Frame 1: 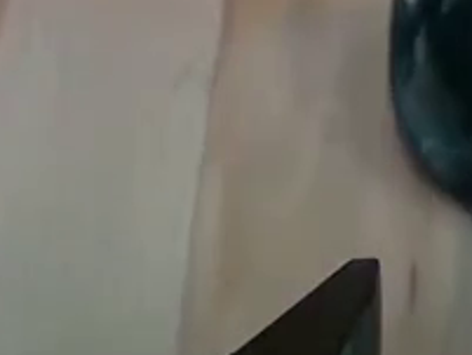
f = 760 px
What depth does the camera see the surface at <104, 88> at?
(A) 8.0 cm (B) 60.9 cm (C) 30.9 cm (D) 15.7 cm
D
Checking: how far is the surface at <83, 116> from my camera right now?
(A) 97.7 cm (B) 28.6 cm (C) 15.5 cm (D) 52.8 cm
C
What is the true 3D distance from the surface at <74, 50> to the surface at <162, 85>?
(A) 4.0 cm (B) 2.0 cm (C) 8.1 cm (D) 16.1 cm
B
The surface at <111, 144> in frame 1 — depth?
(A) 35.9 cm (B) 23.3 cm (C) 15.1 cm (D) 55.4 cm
C
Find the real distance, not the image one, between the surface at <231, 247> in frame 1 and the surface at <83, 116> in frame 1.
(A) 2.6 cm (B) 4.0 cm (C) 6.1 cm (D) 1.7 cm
B
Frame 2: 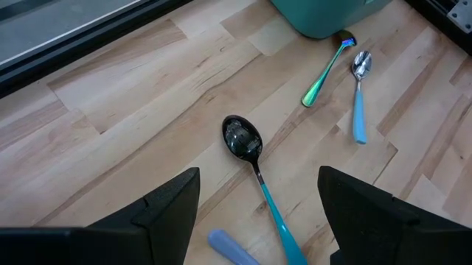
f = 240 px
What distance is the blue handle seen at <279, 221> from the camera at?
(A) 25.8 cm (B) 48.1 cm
A
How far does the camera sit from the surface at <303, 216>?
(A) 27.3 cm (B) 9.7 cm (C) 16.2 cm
A
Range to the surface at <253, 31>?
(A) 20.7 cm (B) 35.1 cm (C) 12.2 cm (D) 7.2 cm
B
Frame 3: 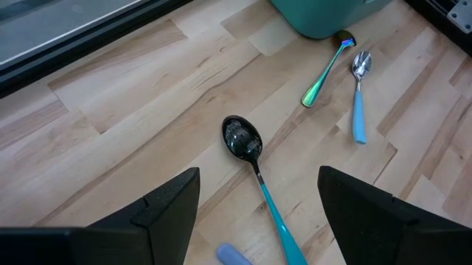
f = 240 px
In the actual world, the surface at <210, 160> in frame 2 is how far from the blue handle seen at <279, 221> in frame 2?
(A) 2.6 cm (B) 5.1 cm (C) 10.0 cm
C
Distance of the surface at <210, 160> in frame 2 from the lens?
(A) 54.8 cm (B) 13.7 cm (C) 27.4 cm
C
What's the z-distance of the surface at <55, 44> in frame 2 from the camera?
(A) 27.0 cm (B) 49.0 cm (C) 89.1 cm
A
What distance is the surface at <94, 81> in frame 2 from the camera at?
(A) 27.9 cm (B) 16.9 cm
A
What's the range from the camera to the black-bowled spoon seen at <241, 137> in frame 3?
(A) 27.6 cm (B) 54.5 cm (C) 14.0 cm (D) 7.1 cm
A
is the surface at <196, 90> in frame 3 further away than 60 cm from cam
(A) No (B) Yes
A
